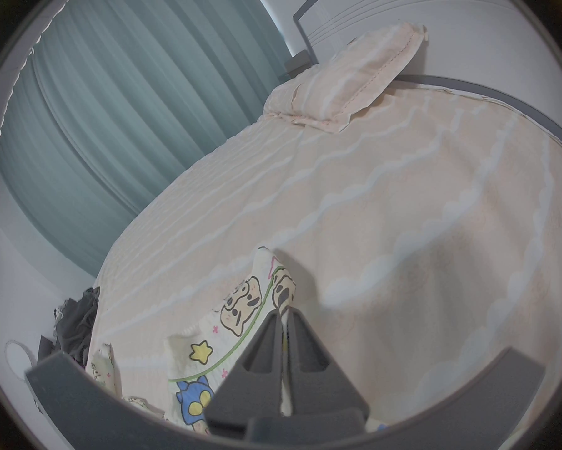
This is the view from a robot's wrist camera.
Compute the depth of the point at x=206, y=226 in camera coordinates.

10.0 inches

Tell me the distance from the viewpoint to the point at x=213, y=340.

4.3 inches

Measure the straight-line distance from the point at x=351, y=336 to the point at x=342, y=288.

1.3 inches

